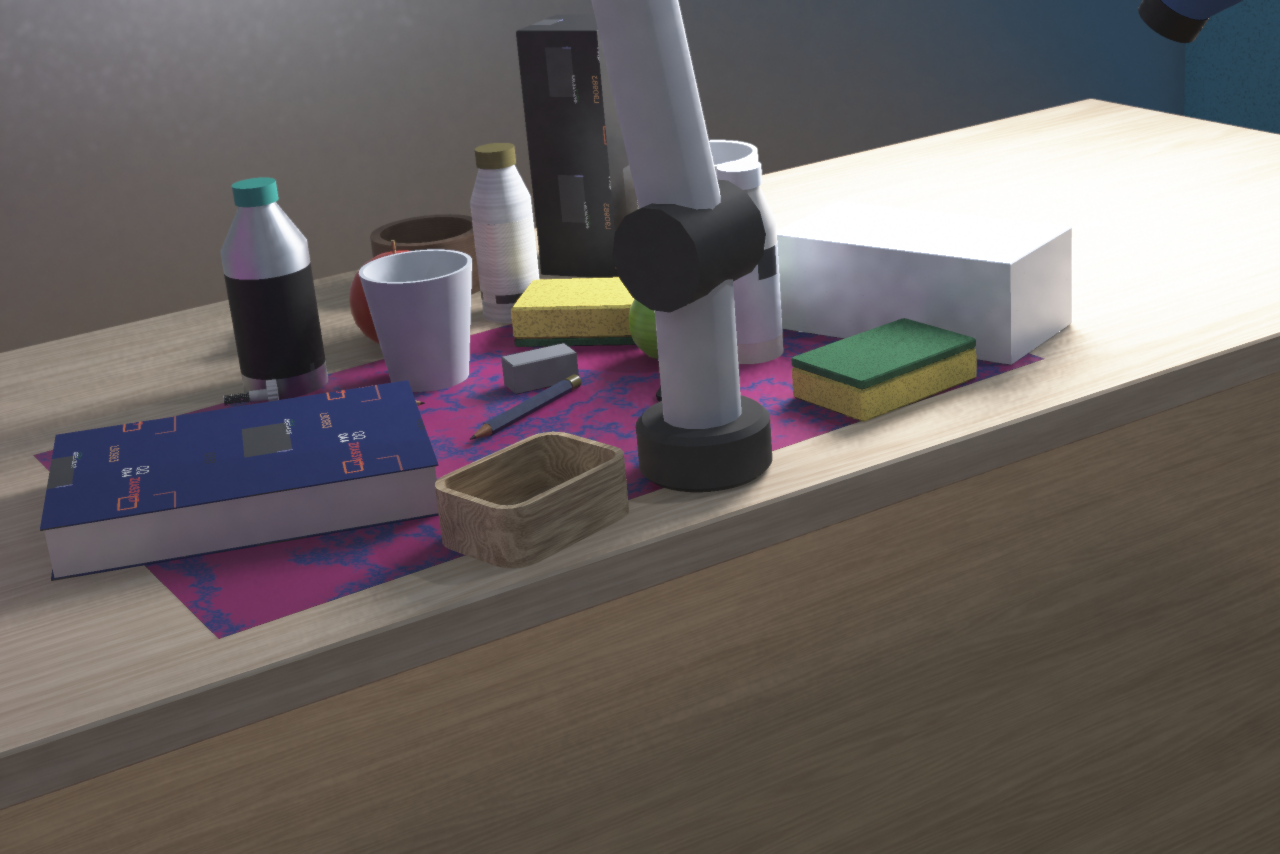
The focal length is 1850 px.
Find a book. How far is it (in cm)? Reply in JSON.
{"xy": [237, 479], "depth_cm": 108.3}
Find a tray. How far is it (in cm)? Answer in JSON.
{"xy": [540, 515], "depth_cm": 101.4}
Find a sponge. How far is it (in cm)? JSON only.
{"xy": [573, 313], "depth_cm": 134.4}
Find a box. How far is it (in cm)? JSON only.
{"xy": [573, 146], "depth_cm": 147.2}
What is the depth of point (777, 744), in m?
2.43
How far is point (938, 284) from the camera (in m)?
1.26
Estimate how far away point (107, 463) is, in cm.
112.3
